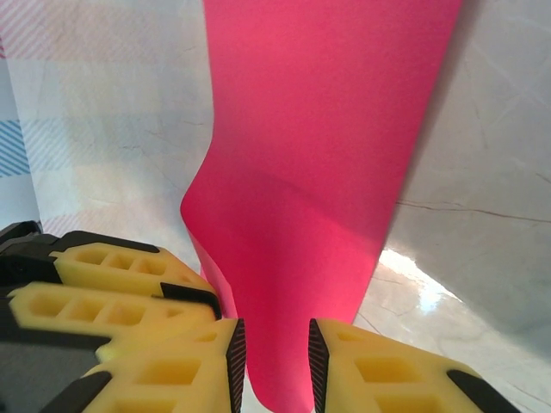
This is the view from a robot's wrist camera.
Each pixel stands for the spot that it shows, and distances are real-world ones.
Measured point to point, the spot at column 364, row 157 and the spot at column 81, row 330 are 4.0 inches apart.
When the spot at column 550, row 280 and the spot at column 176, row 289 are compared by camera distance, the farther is the spot at column 176, row 289.
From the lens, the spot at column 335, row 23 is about 4.1 inches away.
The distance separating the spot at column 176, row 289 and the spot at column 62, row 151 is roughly 12.0 inches.
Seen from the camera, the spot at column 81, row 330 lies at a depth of 3.9 inches.
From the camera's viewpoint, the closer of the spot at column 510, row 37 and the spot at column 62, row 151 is the spot at column 510, row 37.
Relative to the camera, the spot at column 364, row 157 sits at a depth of 4.2 inches.
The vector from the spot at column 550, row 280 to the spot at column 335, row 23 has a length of 3.6 inches.
